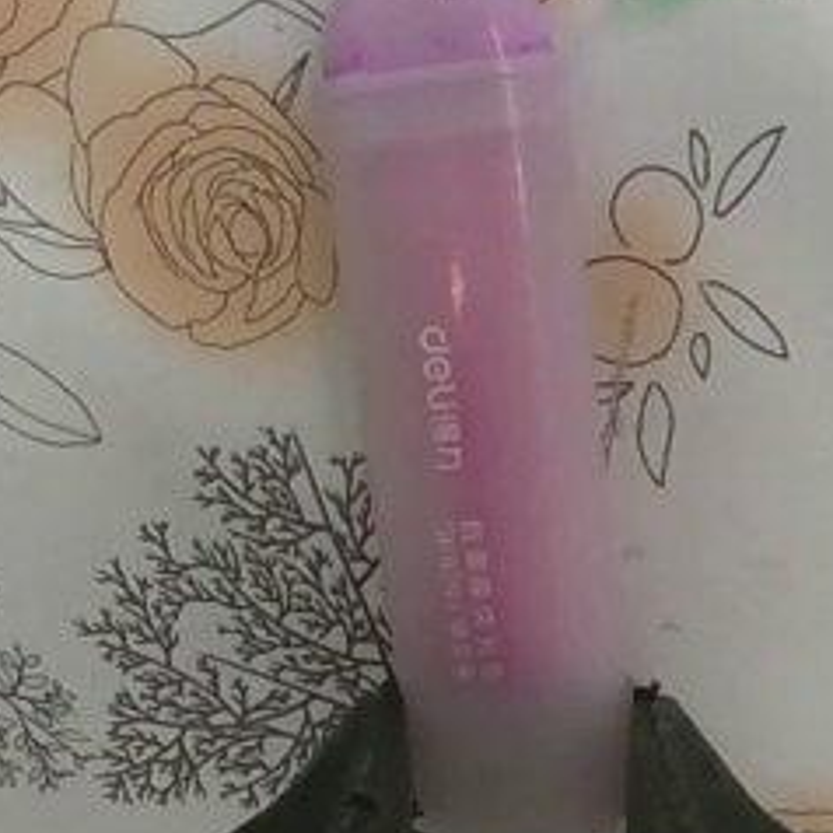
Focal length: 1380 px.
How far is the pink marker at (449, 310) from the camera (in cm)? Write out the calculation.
True span ≈ 2.2 cm
Edges: (359, 321), (585, 294)
Span in pixels = sqrt((585 - 359)^2 + (321 - 294)^2) = 228 px
Distance = focal length * true span / span in pixels = 1380 * 2.2 / 228 = 13.3 cm
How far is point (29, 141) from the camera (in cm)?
14.1
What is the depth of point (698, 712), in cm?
15.1
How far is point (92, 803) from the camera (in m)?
0.16
